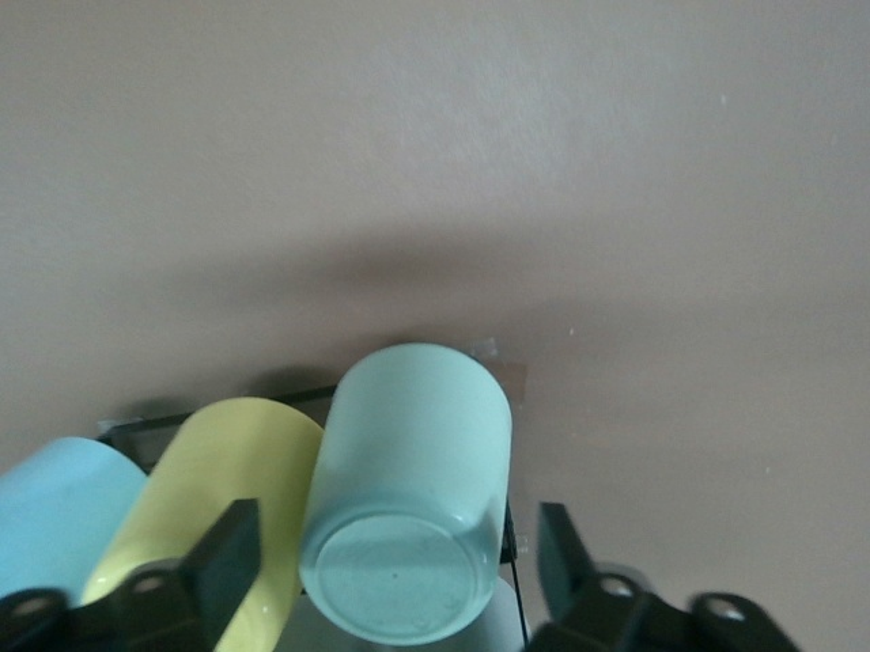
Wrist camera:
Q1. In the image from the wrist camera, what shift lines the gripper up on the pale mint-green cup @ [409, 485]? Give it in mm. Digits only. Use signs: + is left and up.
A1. [-2, 15]

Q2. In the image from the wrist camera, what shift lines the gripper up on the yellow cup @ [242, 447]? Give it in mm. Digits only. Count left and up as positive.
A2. [58, 15]

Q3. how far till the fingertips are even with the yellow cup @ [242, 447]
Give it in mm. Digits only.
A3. 24

